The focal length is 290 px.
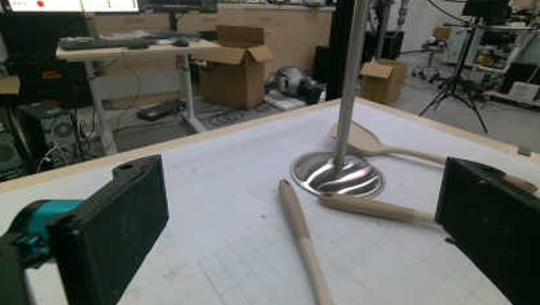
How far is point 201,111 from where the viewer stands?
241.6 centimetres

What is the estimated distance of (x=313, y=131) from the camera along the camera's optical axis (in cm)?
60.4

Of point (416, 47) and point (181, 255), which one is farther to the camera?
point (416, 47)

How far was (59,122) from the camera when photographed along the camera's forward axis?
1438mm

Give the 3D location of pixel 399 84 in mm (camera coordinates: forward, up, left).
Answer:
(2772, 670, -1270)

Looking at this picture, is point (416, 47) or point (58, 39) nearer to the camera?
point (58, 39)

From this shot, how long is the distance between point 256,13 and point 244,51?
0.657 metres

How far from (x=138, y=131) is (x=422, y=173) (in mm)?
2015

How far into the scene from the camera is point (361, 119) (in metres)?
0.670

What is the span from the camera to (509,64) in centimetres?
289.4

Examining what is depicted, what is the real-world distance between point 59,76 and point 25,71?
9.40 inches

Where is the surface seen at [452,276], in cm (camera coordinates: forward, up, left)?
(28.8, -12.8, -18.8)

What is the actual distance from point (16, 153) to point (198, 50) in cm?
97.5

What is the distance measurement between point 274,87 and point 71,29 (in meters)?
1.749

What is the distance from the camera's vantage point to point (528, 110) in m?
2.697

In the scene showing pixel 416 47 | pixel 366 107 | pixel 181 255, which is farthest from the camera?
pixel 416 47

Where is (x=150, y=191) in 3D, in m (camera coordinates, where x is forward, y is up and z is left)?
(0.078, -0.011, 0.033)

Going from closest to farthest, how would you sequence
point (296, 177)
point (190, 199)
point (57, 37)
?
point (190, 199)
point (296, 177)
point (57, 37)

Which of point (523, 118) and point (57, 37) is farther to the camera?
point (523, 118)

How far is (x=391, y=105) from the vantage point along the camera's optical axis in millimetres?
2737

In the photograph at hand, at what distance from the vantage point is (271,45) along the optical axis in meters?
2.833

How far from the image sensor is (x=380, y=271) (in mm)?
292

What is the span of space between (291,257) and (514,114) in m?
3.231
